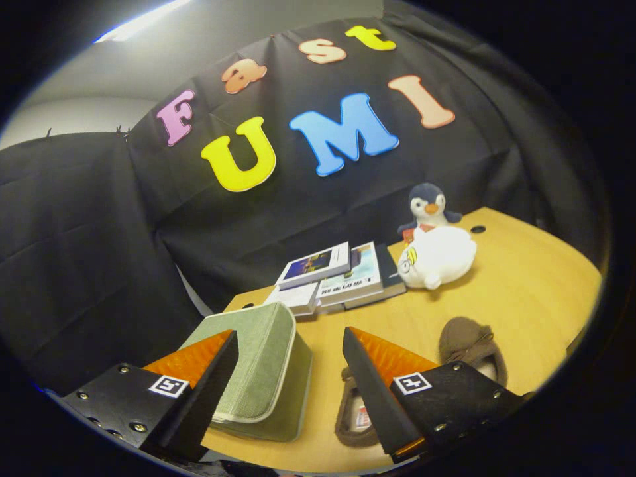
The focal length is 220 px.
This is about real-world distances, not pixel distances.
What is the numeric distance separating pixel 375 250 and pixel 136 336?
1.063 meters

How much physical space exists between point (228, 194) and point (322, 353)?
80.4 centimetres

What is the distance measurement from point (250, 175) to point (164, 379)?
0.906 meters

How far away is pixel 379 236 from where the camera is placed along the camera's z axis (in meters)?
0.873

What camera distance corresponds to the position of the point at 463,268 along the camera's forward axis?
1.335ft

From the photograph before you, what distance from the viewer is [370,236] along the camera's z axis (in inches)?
34.69

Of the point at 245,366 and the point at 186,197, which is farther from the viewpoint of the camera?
the point at 186,197

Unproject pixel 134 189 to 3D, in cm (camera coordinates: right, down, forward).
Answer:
(-95.9, -31.8, 82.7)

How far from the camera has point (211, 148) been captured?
815 millimetres

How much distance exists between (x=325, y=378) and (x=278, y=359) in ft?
0.481

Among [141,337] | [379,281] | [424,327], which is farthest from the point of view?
[141,337]

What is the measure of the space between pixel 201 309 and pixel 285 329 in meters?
0.983

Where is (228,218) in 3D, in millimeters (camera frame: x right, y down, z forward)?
(-402, -108, 918)

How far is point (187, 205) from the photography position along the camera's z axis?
0.904m

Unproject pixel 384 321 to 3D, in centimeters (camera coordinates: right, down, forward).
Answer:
(15.4, 21.0, 44.0)

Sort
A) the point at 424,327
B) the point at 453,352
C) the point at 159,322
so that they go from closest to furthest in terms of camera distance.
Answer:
1. the point at 453,352
2. the point at 424,327
3. the point at 159,322

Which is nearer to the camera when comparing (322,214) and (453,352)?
(453,352)

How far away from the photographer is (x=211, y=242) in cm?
95.8

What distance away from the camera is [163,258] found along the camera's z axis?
92.4 cm

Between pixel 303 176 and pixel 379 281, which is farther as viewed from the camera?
pixel 303 176

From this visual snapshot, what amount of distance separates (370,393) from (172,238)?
1186mm

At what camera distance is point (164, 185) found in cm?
87.6

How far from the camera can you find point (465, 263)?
0.405 meters
